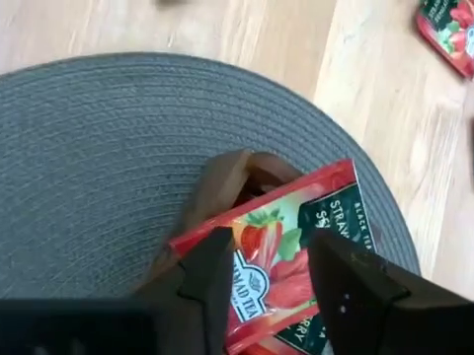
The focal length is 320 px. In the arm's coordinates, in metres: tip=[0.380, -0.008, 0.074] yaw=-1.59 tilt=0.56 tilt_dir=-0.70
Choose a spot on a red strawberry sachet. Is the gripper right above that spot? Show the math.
Red strawberry sachet: pixel (282, 251)
Spot straight below the gripper: (254, 230)
Gap right in the image: about 0.012 m
Gap up in the image: about -0.008 m
Image right, in the arm's axes = (cos(yaw), sin(yaw)) = (cos(-1.59), sin(-1.59)) = (-0.019, -1.000)
Image up, in the arm's axes = (-sin(yaw), cos(yaw)) = (1.000, -0.019)
Move = gap right * image right + gap up * image up = 0.012 * (-0.019, -1.000) + (-0.008) * (1.000, -0.019) = (-0.008, -0.012) m
New position = tip + move = (0.380, -0.008) + (-0.008, -0.012) = (0.372, -0.020) m
Distance to move = sqrt((-0.008)^2 + (-0.012)^2) = 0.014 m
Lined up (within 0.02 m)? 0.014 < 0.02, so yes
